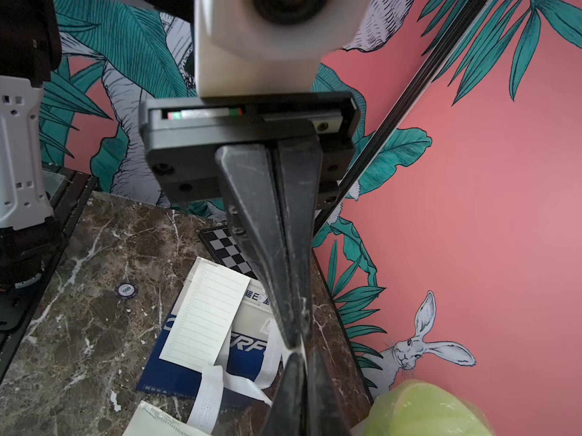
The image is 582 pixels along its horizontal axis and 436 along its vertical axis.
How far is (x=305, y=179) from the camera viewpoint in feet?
0.34

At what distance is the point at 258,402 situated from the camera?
49.1cm

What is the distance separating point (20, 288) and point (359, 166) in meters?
0.87

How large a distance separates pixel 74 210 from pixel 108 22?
377 millimetres

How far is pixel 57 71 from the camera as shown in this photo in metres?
0.53

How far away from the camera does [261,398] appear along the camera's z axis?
0.30 m

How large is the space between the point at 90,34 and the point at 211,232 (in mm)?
467

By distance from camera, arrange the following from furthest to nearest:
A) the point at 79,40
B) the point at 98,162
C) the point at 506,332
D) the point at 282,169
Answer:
the point at 98,162, the point at 79,40, the point at 506,332, the point at 282,169

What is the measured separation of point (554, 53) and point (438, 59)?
0.26m

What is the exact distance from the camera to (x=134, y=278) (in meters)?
0.55

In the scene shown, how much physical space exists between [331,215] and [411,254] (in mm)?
356

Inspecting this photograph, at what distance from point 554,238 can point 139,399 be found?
2.608ft

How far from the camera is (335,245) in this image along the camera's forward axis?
2.968 ft

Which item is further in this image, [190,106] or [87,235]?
[87,235]

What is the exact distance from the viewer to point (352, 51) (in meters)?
0.64

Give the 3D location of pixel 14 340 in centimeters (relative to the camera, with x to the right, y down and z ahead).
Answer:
(-42.0, 17.5, 38.8)

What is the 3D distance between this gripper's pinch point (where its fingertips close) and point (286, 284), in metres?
0.03

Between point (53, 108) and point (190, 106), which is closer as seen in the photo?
point (190, 106)

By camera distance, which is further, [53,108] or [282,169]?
[53,108]

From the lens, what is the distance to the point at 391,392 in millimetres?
310

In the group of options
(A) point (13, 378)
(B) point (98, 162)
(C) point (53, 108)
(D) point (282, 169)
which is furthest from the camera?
(B) point (98, 162)

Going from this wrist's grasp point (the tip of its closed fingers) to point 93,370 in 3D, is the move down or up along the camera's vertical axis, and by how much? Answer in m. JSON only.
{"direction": "down", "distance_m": 0.179}

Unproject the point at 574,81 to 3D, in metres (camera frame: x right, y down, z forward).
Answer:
(0.571, -0.257, 0.470)

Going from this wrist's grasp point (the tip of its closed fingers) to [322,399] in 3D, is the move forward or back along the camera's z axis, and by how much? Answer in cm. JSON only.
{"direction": "back", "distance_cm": 2.7}

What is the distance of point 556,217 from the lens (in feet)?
1.47

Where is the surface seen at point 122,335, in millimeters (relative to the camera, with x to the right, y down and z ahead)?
(-309, 203, 461)

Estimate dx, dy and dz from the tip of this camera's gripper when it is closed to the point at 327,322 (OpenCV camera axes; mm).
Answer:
(112, 252, 656)
